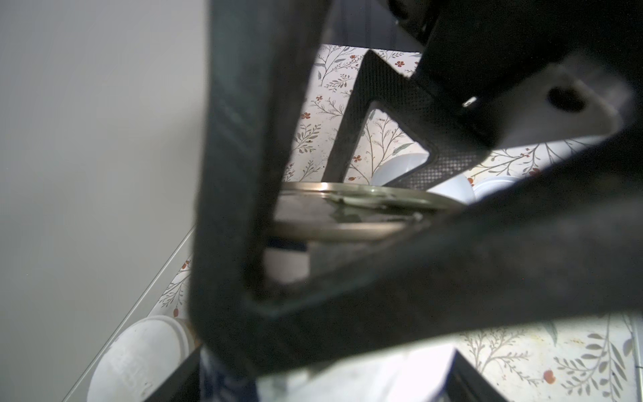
how much further is the surface at (102,314) than the surface at (75,82) from the cam
[inches]
roughly 2.1 inches
Distance of the surface at (173,301) from the lens? [inches]
roughly 9.6 inches
Is the surface at (95,98) nearer to the camera than the surface at (161,70), or the other way round?
the surface at (95,98)
How far are the surface at (75,82) and the surface at (95,98) from each other? [inches]
roughly 0.5 inches
Along the viewing direction, how far away is the surface at (57,179)? [inches]
roughly 6.0 inches
What's the camera depth reading for the surface at (57,75)? [inches]
roughly 5.5 inches
In three-dimensional space, how far apart are the surface at (102,314) and the surface at (57,179)? [inches]
roughly 4.7 inches
